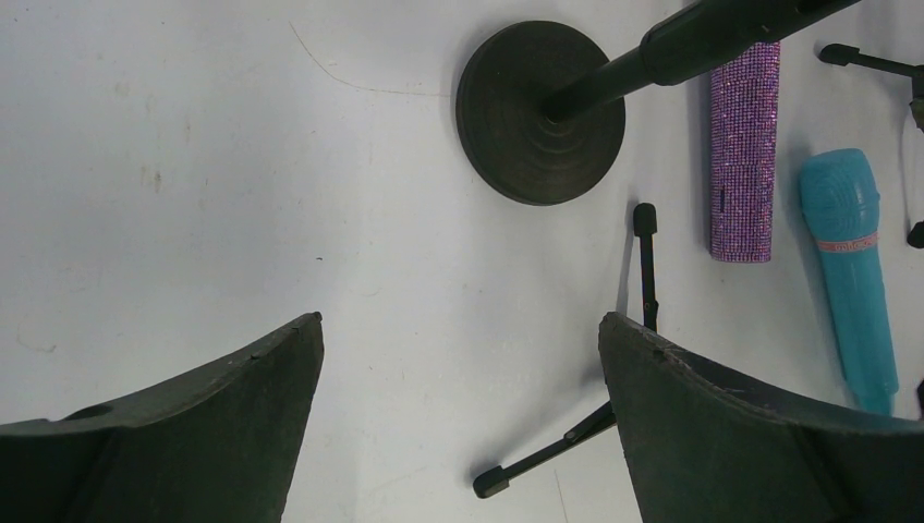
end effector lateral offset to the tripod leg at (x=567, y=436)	right 6.6 centimetres
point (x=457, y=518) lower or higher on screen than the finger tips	lower
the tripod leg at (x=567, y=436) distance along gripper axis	2.5 centimetres
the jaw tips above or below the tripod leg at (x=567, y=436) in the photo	above
